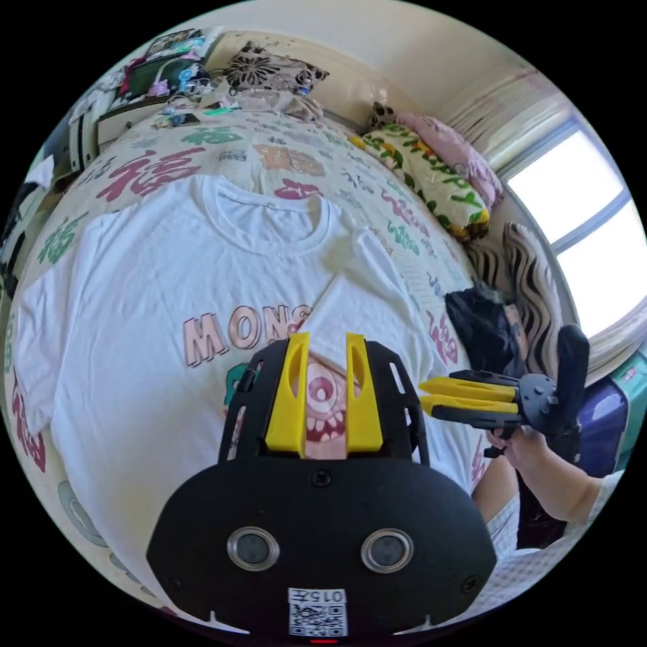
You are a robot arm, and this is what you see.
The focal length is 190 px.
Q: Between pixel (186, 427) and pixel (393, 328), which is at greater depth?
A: Pixel (393, 328) is deeper.
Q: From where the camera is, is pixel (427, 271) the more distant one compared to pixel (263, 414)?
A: yes
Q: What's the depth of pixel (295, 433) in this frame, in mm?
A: Somewhere near 64 mm.
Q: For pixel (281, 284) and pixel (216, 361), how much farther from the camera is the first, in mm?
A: Roughly 62 mm.
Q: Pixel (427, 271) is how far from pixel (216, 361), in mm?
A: Somewhere around 485 mm.
